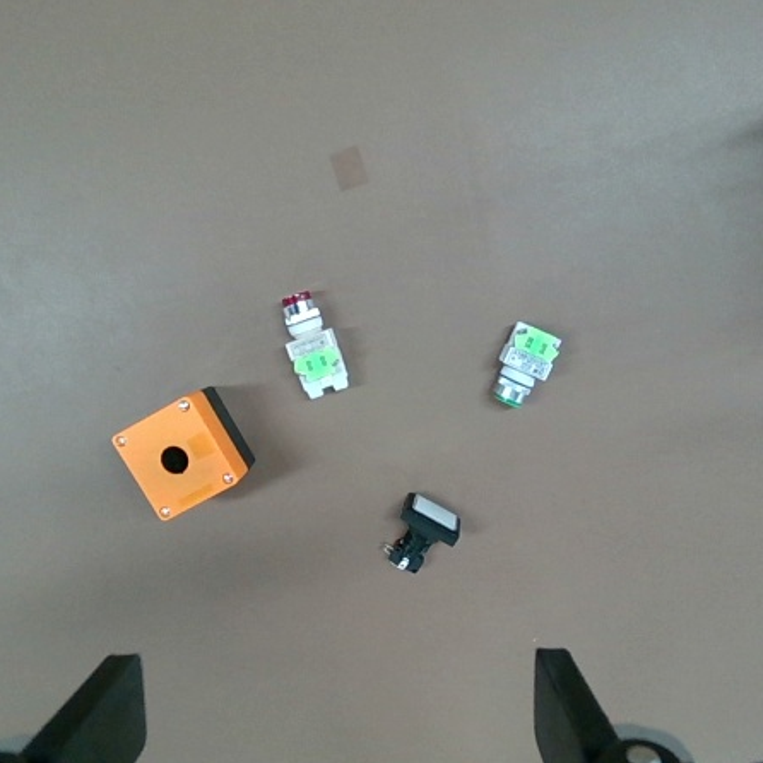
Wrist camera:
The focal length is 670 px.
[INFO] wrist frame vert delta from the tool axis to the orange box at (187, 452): 5 millimeters up
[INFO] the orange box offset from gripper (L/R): 140 millimeters to the left
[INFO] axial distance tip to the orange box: 339 millimeters
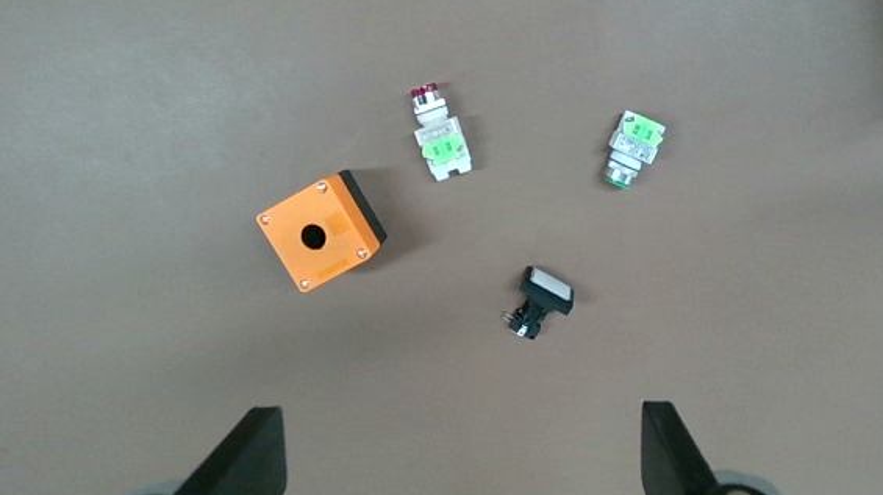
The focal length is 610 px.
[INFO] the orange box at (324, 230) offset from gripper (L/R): 141 millimeters to the left
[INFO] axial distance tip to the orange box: 340 millimeters
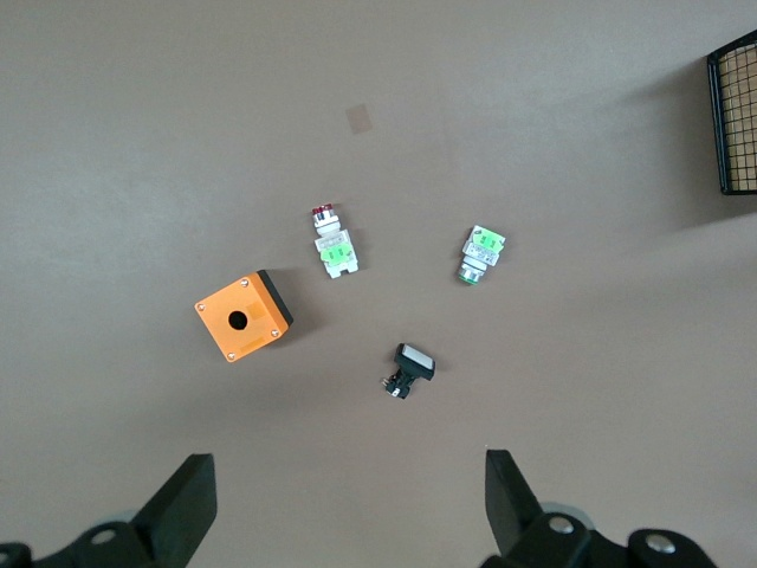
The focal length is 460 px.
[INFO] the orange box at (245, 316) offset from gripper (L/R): 143 millimeters to the left
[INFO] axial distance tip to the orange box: 347 millimeters
